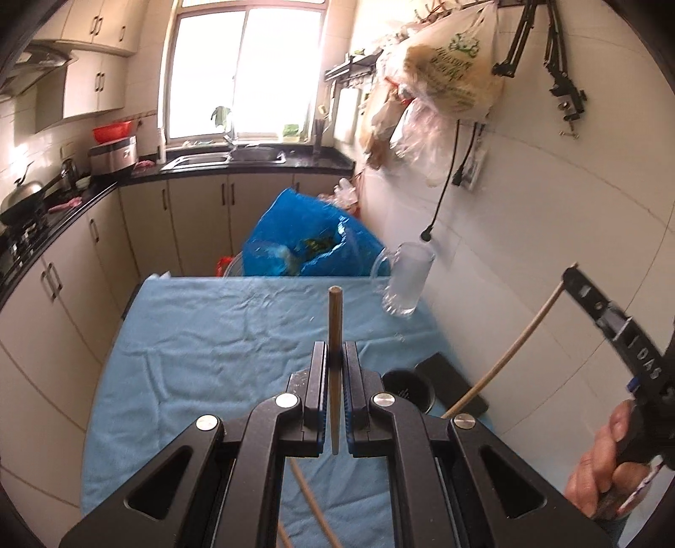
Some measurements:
Depth estimate for point x=212, y=90, please. Answer in inches. -> 53.6 inches
Estimate how far point x=167, y=90 lies from the blue-clothed tabletop at x=202, y=350 in the physical scene. Answer in inches. -> 79.5 inches
